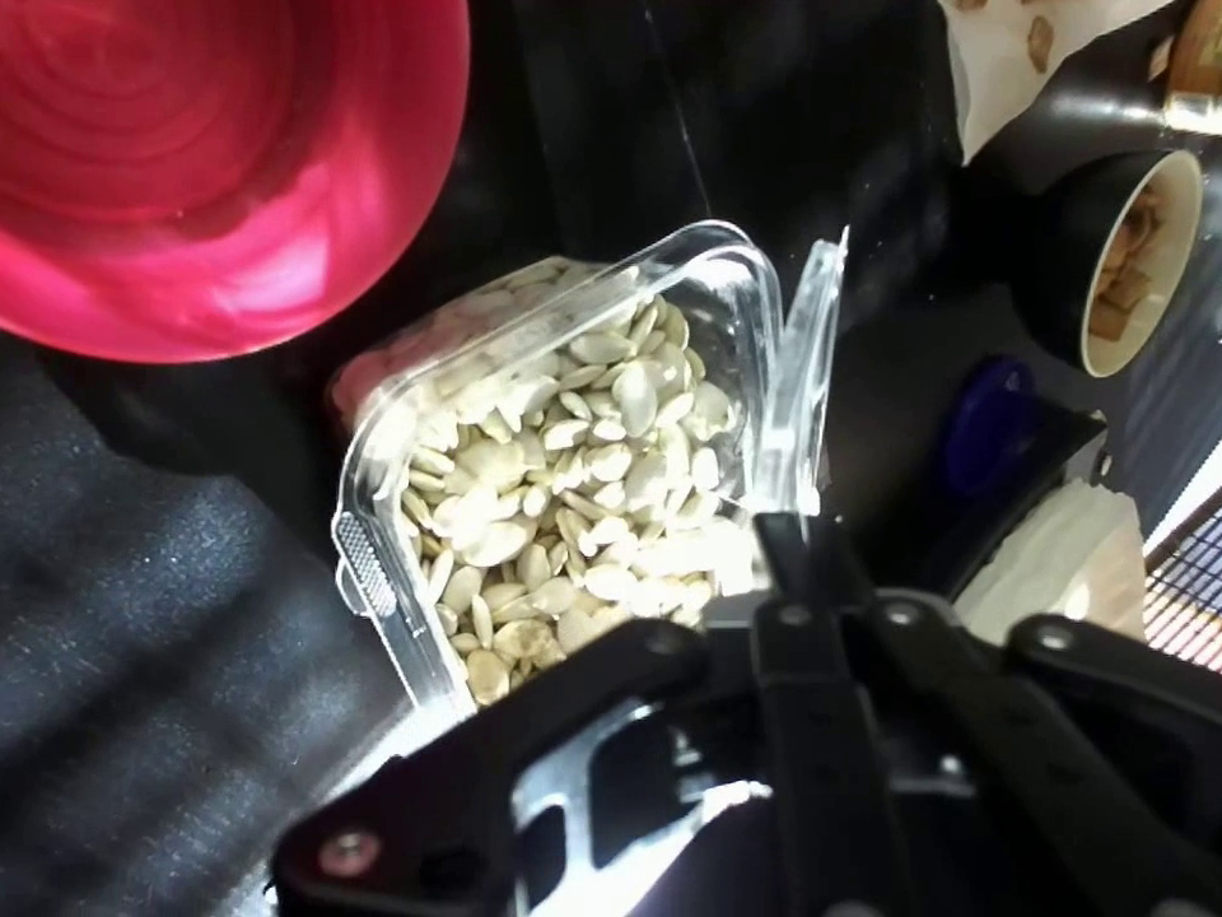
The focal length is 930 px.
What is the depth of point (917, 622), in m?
0.126
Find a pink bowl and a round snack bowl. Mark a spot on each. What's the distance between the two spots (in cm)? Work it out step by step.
Pink bowl: pixel (141, 170), depth ≈ 21.0 cm
Round snack bowl: pixel (1080, 212), depth ≈ 44.8 cm
Offset in the image plane ≈ 32.9 cm
Depth offset = 44.8 - 21.0 = 23.8 cm
Total distance = √(offset in the image plane² + depth offset²) = √(32.9² + 23.8²) = 40.6 cm
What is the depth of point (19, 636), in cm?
23.4
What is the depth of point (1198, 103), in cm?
54.8
